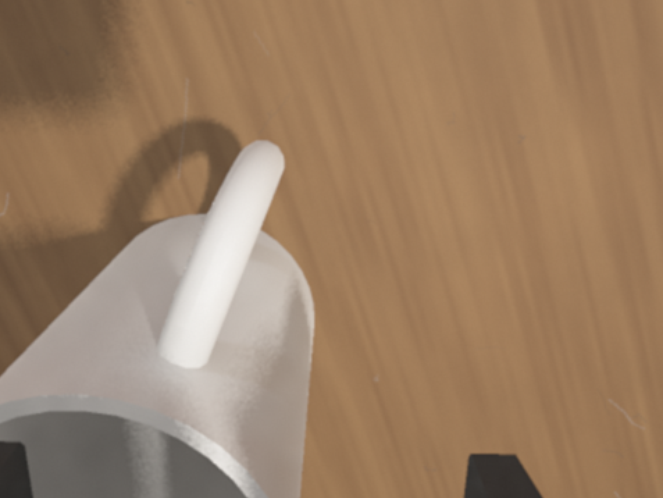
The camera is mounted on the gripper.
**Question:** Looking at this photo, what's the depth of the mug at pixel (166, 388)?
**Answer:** 10 centimetres

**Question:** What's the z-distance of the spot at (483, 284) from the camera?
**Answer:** 20 centimetres

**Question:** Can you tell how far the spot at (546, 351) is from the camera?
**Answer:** 20 centimetres

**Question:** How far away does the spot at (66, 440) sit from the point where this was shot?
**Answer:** 16 centimetres

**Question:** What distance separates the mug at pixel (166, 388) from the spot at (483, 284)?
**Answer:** 12 centimetres

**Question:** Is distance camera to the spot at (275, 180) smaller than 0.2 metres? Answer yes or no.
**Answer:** yes

